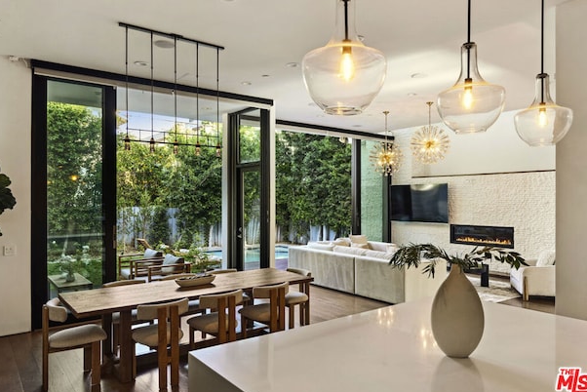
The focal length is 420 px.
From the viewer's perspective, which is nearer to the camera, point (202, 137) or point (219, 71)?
point (219, 71)

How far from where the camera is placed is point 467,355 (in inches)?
64.4

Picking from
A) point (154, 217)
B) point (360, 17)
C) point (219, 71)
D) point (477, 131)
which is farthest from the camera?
point (154, 217)

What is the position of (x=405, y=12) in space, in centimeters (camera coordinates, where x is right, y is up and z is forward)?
(95, 156, 352)

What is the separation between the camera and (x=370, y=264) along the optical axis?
634 cm

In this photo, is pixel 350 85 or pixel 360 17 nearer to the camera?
pixel 350 85

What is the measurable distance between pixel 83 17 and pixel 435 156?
6348 mm

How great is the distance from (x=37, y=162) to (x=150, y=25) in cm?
228

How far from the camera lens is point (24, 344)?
14.2 feet

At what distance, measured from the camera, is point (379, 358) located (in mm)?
1633

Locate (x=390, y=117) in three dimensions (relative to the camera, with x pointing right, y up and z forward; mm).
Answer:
(1945, 1574, 8321)

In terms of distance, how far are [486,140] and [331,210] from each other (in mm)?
5377

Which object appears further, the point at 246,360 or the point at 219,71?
the point at 219,71

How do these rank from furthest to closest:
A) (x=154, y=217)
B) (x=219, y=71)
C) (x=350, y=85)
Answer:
(x=154, y=217), (x=219, y=71), (x=350, y=85)

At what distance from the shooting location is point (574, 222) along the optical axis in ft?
10.6

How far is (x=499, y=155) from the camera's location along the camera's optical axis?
839 centimetres

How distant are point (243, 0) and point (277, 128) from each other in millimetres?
4969

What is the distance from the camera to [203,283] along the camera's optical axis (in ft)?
13.1

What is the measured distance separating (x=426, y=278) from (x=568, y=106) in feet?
11.0

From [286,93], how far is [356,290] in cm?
327

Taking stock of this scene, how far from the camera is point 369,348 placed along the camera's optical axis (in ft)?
5.71

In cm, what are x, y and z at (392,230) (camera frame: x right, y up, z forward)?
(249, -87, 1046)

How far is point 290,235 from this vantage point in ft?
44.6
